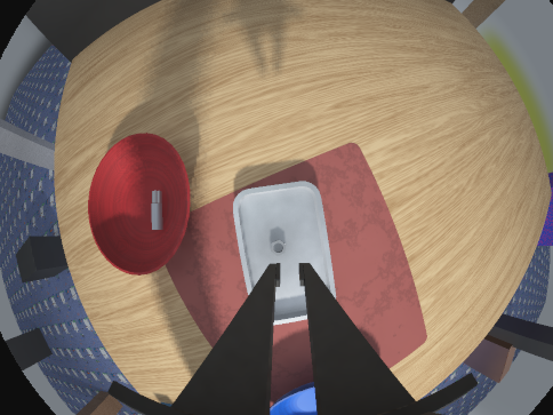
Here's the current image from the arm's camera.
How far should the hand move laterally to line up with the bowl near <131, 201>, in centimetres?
left 21.1 centimetres
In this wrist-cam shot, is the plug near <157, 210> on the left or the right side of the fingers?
left
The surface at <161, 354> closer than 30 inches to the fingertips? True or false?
true
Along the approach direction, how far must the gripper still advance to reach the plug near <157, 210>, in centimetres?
about 9.7 centimetres
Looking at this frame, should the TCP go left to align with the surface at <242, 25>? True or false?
true
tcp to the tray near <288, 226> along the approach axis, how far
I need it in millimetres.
about 115 millimetres
